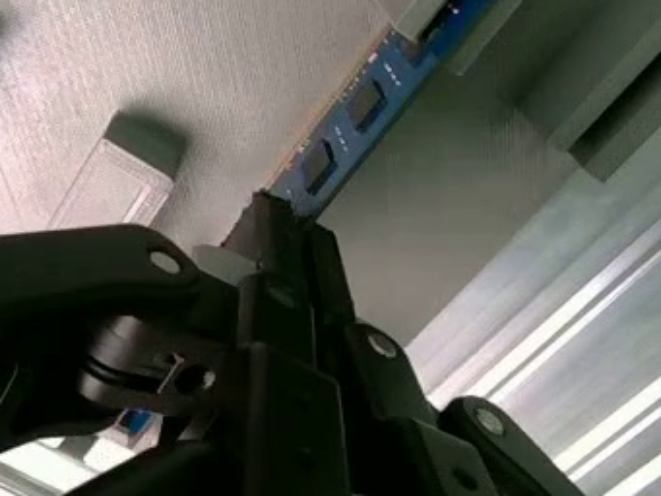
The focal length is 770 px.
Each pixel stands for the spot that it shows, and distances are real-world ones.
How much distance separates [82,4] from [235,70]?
0.033 metres

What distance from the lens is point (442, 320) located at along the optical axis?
0.653ft

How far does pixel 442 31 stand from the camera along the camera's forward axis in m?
0.136

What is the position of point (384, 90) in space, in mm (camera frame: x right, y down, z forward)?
(10, -29, 146)

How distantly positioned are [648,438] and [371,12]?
0.482ft

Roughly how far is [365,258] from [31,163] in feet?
0.259

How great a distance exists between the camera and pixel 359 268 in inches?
7.29

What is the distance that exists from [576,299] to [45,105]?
13.5cm

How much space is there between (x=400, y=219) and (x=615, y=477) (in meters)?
0.113

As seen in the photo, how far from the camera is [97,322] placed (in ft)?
0.337

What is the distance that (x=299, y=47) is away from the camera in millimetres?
158

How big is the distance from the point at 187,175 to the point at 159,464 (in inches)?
3.77

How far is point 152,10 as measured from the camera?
0.152 meters

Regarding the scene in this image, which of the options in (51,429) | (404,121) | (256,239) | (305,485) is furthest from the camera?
(404,121)

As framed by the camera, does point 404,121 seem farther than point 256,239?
Yes

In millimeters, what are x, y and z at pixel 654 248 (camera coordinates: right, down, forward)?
(77, 1, 196)

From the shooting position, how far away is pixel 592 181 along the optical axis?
7.29 inches

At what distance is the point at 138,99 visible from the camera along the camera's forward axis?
160 mm

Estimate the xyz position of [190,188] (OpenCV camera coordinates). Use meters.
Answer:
(-0.031, -0.013, 0.171)

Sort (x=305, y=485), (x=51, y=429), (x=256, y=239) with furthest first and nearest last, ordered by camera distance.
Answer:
1. (x=256, y=239)
2. (x=51, y=429)
3. (x=305, y=485)

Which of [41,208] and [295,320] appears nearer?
[295,320]

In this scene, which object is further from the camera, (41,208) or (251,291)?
(41,208)

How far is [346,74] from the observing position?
16.2 cm
